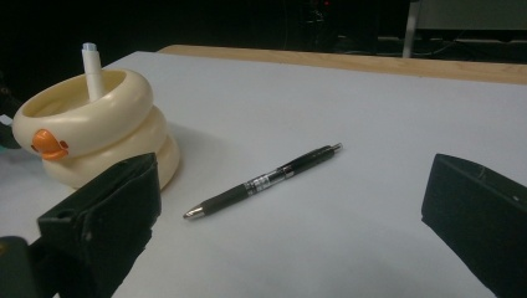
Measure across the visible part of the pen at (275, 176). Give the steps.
Physical span ≈ 14.8 cm
Endpoints: (185, 218), (341, 146)
Span in pixels = sqrt((341 - 185)^2 + (218 - 146)^2) = 172 px
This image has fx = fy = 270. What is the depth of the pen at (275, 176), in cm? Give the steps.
Depth = focal length * physical span / span in pixels = 270 * 14.8 / 172 = 23.2 cm
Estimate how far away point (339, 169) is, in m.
0.23
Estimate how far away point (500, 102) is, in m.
0.27
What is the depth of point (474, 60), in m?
1.47
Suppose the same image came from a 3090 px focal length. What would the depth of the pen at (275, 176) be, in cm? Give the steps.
Depth = focal length * physical span / span in pixels = 3090 * 14.8 / 172 = 265.9 cm
